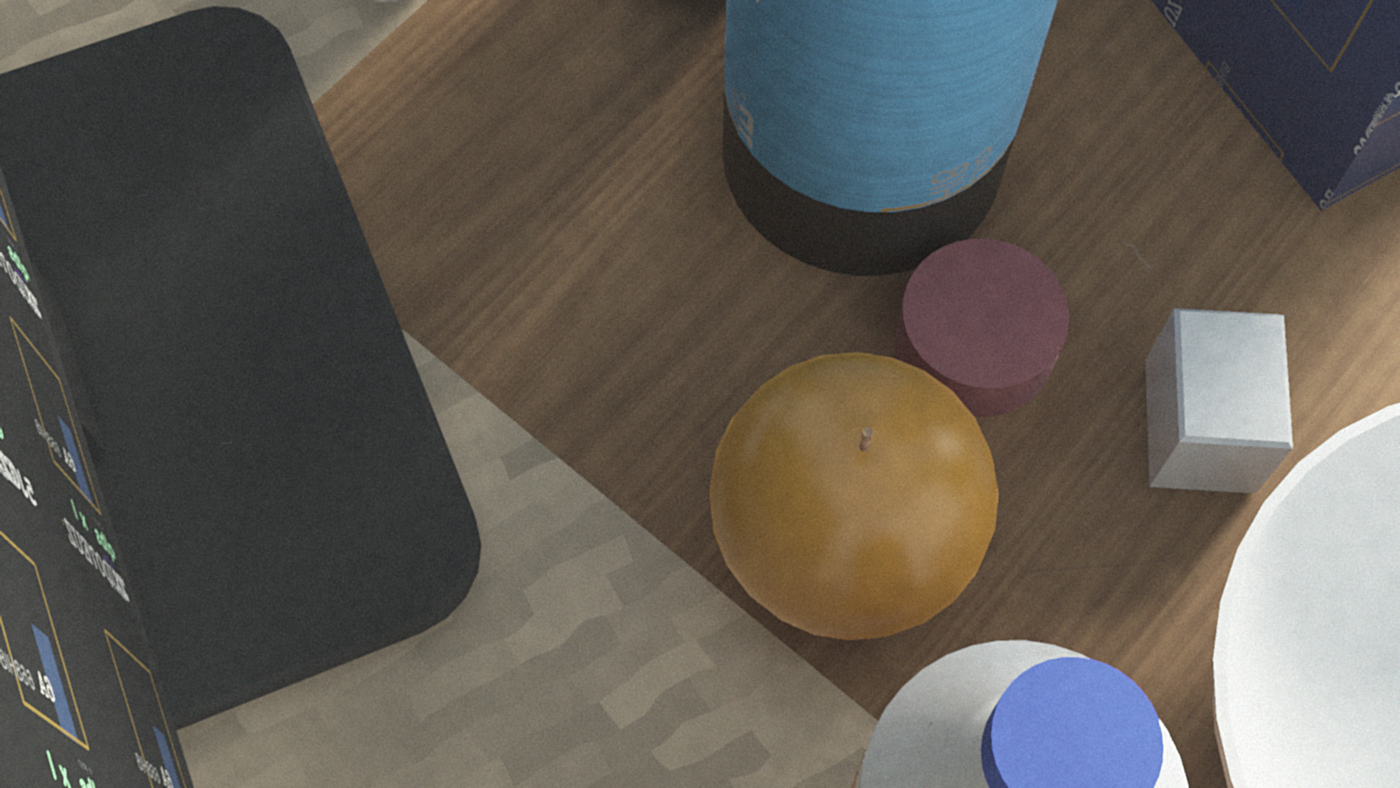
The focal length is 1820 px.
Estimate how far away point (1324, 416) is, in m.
0.536
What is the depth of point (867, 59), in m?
0.448
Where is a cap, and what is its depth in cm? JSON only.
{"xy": [984, 323], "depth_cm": 52.3}
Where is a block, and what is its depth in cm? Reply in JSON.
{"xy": [1217, 401], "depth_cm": 49.6}
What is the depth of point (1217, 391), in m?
0.498
